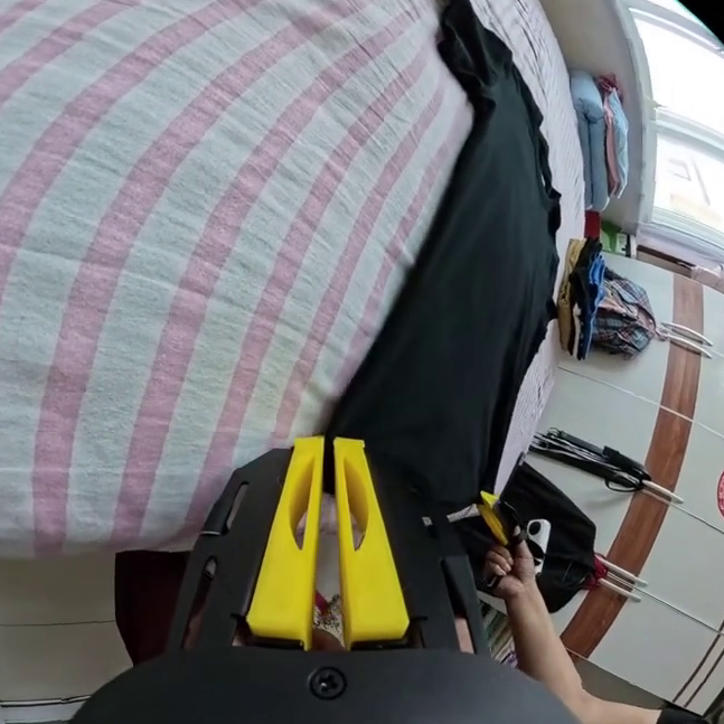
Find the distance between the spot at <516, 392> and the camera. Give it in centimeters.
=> Depth: 67.0 centimeters.
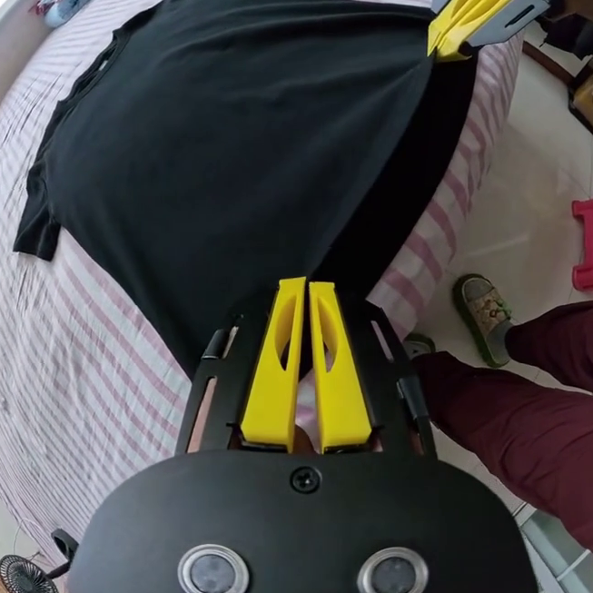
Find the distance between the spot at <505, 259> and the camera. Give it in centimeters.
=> Depth: 81.1 centimeters.
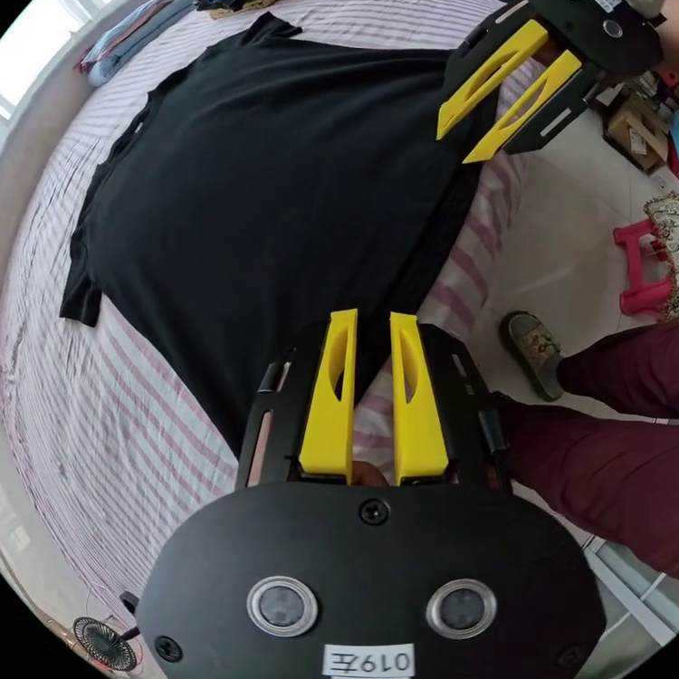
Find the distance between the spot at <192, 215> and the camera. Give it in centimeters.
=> Depth: 29.2 centimeters.
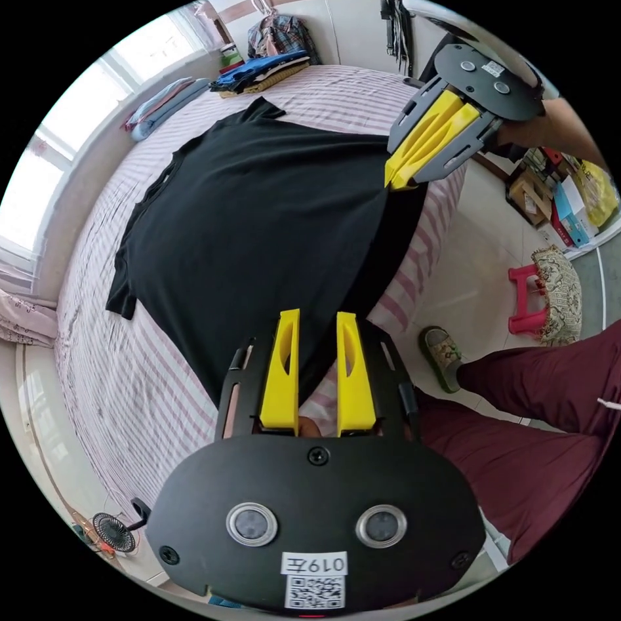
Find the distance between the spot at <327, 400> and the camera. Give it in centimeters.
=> Depth: 24.5 centimeters.
